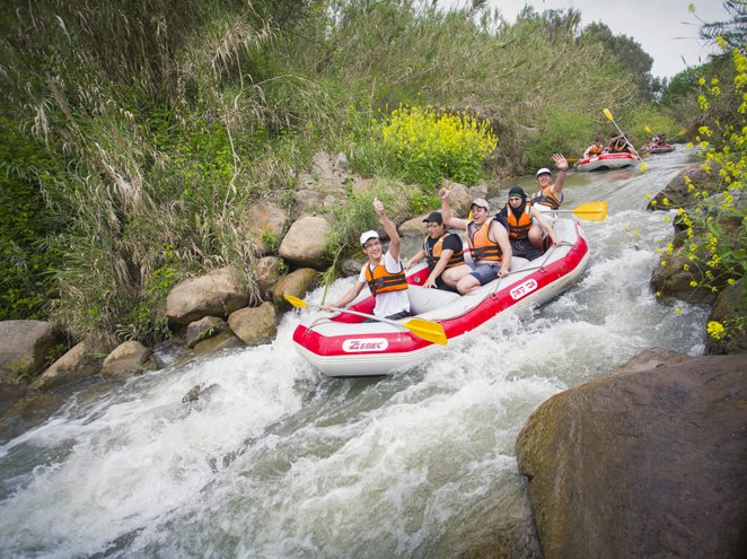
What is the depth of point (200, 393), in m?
3.871
